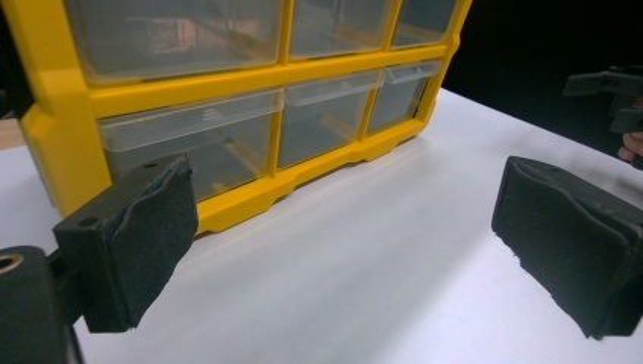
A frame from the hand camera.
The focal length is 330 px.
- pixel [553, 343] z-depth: 22 centimeters.
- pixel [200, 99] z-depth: 19 centimeters.
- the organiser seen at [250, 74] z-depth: 21 centimeters.
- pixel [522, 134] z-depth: 53 centimeters.
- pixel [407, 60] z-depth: 33 centimeters.
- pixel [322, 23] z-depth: 24 centimeters.
